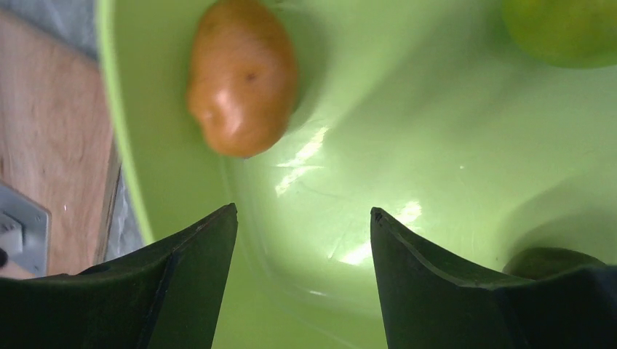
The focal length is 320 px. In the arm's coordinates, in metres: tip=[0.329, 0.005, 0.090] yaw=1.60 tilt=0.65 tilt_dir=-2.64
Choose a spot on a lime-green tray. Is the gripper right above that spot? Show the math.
Lime-green tray: pixel (448, 132)
Spot straight below the gripper: (341, 171)
Offset right in the picture ≈ 0.065 m
Offset up in the picture ≈ 0.030 m
Picture right, in the arm's axes = (cos(yaw), sin(yaw)) = (cos(1.60), sin(1.60)) = (-0.029, 1.000)
Picture up, in the arm's axes = (-sin(yaw), cos(yaw)) = (-1.000, -0.029)
Move = offset right × picture right + offset up × picture up = 0.065 × (-0.029, 1.000) + 0.030 × (-1.000, -0.029) = (-0.032, 0.064) m
Target = tip + move = (0.329, 0.005) + (-0.032, 0.064) = (0.297, 0.069) m
Distance to move = √((-0.032)² + 0.064²) = 0.072 m
Lined up (within 0.02 m)? 0.072 ≥ 0.02, so no
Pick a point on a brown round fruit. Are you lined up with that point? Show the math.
Brown round fruit: pixel (243, 73)
Spot straight below the gripper: (341, 171)
Offset right in the picture ≈ -0.040 m
Offset up in the picture ≈ 0.063 m
Picture right, in the arm's axes = (cos(yaw), sin(yaw)) = (cos(1.60), sin(1.60)) = (-0.029, 1.000)
Picture up, in the arm's axes = (-sin(yaw), cos(yaw)) = (-1.000, -0.029)
Move = offset right × picture right + offset up × picture up = -0.040 × (-0.029, 1.000) + 0.063 × (-1.000, -0.029) = (-0.062, -0.042) m
Target = tip + move = (0.329, 0.005) + (-0.062, -0.042) = (0.267, -0.037) m
Distance to move = √((-0.062)² + (-0.042)²) = 0.075 m
Lined up (within 0.02 m)? 0.075 ≥ 0.02, so no
